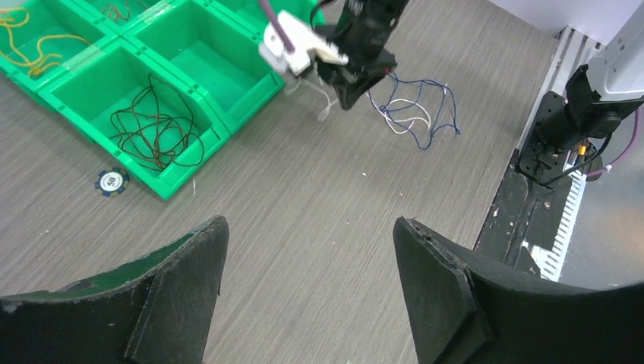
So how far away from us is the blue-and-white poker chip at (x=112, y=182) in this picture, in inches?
16.8 in
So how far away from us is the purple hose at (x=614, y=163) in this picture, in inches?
22.5 in
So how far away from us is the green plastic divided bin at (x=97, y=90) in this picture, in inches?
16.9 in
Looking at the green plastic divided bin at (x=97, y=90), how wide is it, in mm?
120 mm
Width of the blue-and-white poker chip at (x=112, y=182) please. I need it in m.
0.042 m
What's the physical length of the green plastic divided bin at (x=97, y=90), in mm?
187 mm
